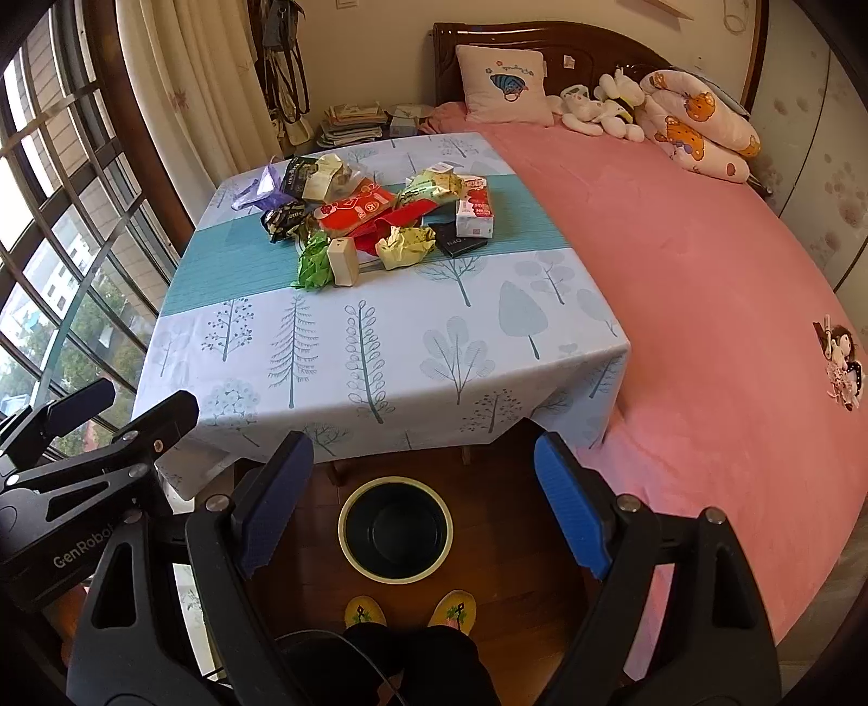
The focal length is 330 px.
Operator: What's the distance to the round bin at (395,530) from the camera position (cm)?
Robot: Around 79.2 centimetres
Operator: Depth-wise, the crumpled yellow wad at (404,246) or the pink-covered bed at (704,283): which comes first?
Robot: The crumpled yellow wad
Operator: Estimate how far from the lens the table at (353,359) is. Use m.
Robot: Around 0.391 metres
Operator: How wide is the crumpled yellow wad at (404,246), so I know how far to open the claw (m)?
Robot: Around 0.056 metres
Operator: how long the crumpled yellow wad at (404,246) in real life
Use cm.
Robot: Around 8.6 centimetres
